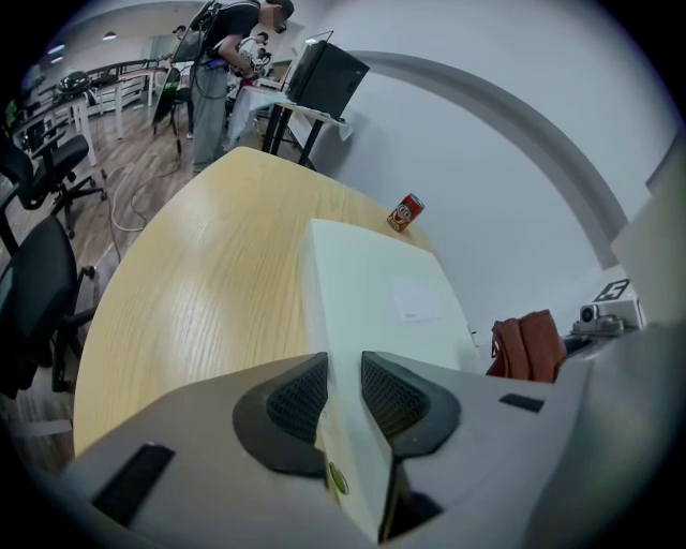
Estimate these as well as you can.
Is pixel <298, 247> at less than 10 cm from the camera? Format: JSON

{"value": false}

distance camera pixel <398, 189>
[cm] Format: JSON

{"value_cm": 102.2}

Check whether the distance from the camera to pixel <318, 159> exceeds 85 cm. Format: JSON

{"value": true}

Let me know the depth of pixel <377, 143>. [cm] Format: JSON

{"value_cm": 108.1}

Camera-wise, pixel <285, 247> or pixel <202, 286>, which is closer? Format: JSON

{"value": "pixel <202, 286>"}

